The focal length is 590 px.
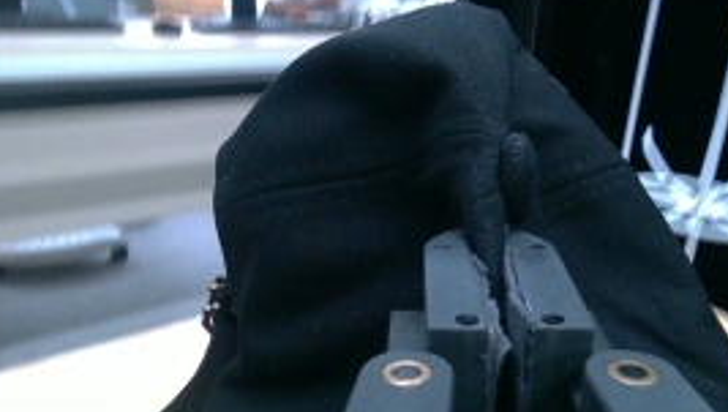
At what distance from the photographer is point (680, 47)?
1.083 m

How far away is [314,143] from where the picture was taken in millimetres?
152

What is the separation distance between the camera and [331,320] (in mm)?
145

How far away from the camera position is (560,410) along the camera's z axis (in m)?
0.081

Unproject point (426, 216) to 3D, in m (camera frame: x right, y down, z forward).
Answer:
(0.016, 0.003, 0.146)

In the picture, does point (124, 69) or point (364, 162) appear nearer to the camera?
point (364, 162)

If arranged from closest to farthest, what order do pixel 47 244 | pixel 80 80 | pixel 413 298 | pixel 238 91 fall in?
pixel 413 298, pixel 80 80, pixel 238 91, pixel 47 244

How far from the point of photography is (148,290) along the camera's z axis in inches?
70.13

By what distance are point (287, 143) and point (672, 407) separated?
0.113 m

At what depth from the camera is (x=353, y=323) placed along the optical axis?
0.469 ft

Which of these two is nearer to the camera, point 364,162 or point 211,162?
point 364,162

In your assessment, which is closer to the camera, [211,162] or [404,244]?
[404,244]

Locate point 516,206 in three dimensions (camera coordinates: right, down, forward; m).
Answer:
(0.034, 0.000, 0.127)

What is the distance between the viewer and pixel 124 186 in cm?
147.4

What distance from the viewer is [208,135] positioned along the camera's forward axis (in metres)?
1.530

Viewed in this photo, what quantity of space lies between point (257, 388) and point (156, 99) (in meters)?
1.348

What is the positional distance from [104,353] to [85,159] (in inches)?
38.43

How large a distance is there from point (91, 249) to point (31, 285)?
193 mm

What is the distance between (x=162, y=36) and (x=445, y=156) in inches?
63.25

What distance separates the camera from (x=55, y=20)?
1.642 metres

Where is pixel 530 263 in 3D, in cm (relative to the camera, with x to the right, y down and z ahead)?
(2.9, 1.0, 10.1)

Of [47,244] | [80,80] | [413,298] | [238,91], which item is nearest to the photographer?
[413,298]

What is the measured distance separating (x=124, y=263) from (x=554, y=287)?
2.009m
